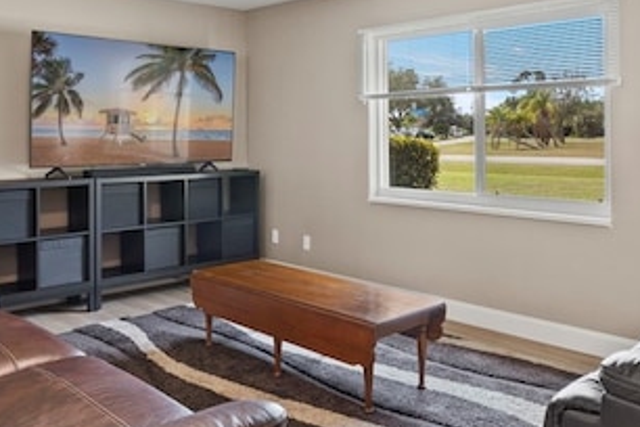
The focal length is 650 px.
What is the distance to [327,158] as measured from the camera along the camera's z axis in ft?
16.9

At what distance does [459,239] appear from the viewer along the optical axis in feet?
14.1

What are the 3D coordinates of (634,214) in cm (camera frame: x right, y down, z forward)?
(170, 0, 346)

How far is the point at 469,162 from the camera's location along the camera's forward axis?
14.2 ft

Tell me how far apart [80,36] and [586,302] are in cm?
383

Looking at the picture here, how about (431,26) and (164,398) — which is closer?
(164,398)

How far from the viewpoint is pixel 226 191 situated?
5556 millimetres

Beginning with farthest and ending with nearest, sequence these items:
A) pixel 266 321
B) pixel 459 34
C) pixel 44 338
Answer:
pixel 459 34, pixel 266 321, pixel 44 338

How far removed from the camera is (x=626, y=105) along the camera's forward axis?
3436 millimetres

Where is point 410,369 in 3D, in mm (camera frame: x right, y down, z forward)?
(482, 795, 3497)

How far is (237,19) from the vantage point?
5768 millimetres

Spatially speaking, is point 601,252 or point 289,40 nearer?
point 601,252

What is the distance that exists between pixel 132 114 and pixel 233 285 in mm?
2093

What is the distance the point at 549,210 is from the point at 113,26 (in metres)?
3.54

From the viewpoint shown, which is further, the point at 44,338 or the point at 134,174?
the point at 134,174

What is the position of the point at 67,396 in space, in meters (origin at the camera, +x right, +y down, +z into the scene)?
(-0.76, 0.54, 2.10)

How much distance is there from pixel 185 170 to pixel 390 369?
2.67 m

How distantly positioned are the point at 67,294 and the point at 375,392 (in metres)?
2.53

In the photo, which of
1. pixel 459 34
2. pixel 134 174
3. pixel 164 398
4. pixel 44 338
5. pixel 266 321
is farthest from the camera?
pixel 134 174

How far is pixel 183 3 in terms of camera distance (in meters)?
5.40

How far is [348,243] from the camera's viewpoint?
5.06 meters

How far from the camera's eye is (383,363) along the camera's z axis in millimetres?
3588

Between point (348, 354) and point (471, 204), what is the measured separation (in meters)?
1.73
